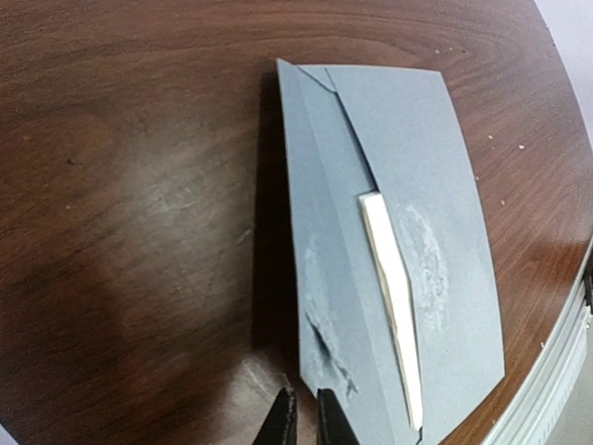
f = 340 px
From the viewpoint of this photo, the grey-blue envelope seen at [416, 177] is 6.6 inches away.
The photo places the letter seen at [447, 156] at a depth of 7.2 inches.
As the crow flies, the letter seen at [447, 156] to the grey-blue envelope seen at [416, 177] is 1.3 inches.
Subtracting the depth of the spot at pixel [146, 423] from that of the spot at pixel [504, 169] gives 5.1 inches.
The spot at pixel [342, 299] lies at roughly 5.5 inches from the camera.
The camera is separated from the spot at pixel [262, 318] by 4.9 inches.
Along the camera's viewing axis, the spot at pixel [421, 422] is 6.1 inches out.
